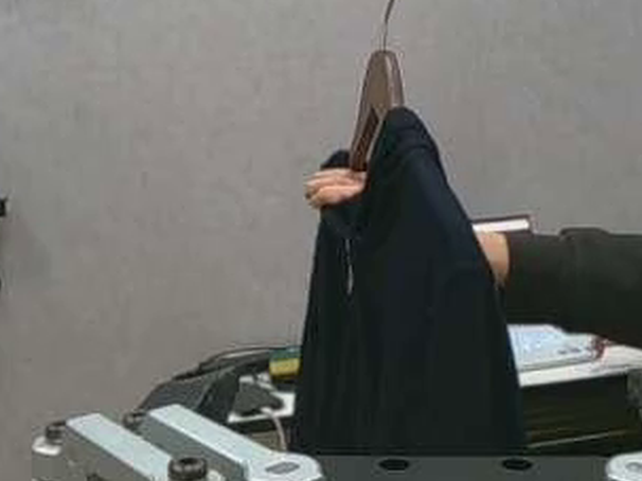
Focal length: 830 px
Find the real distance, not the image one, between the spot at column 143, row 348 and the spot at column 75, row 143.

About 1.5 feet.

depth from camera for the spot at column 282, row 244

About 6.1 feet.

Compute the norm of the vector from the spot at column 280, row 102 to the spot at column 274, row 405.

About 2.4 feet.

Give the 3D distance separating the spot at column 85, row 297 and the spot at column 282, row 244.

About 1.4 feet.

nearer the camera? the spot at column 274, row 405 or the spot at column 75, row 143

The spot at column 274, row 405.

